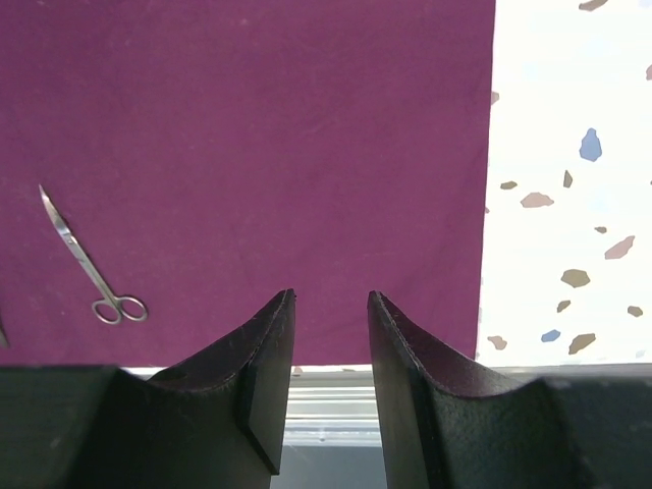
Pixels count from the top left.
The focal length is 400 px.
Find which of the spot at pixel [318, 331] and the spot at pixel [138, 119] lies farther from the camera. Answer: spot at pixel [318, 331]
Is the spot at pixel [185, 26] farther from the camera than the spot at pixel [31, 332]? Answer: No
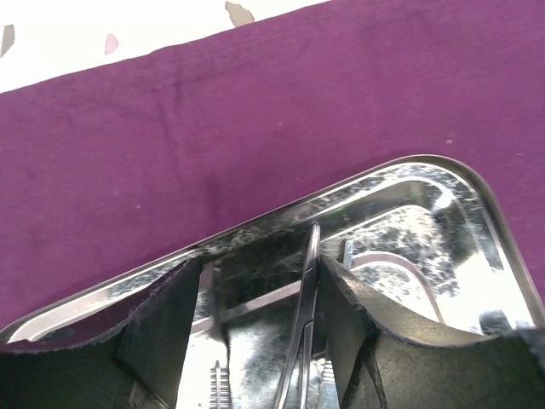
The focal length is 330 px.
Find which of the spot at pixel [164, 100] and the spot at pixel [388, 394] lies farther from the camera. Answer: spot at pixel [164, 100]
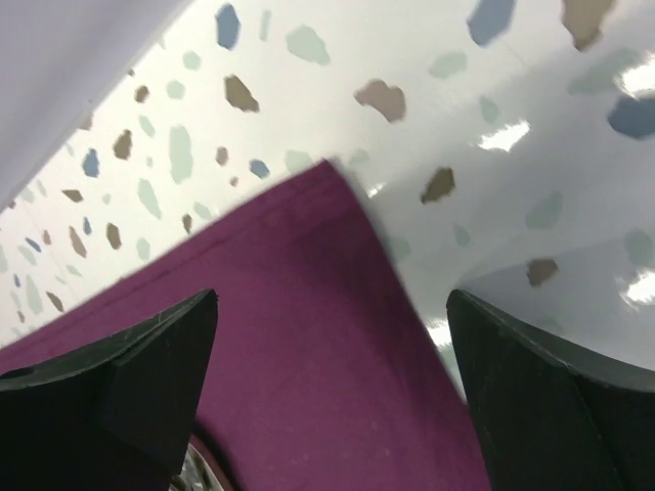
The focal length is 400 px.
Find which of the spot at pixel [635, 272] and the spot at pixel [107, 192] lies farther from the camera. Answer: spot at pixel [107, 192]
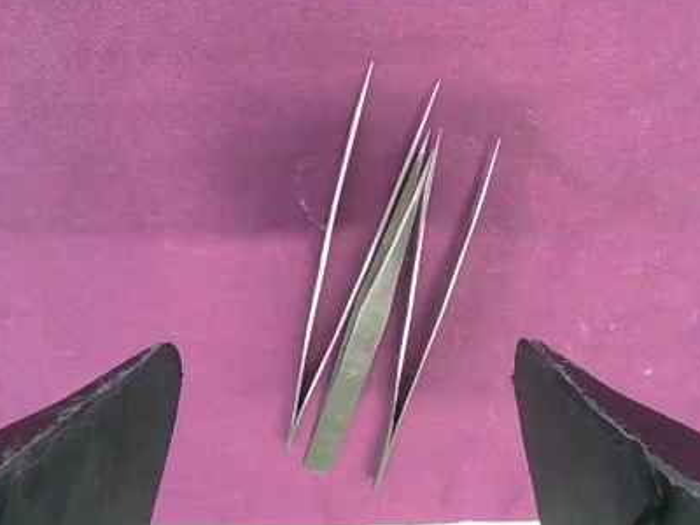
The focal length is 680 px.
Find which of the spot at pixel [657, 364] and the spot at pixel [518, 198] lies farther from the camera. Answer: spot at pixel [657, 364]
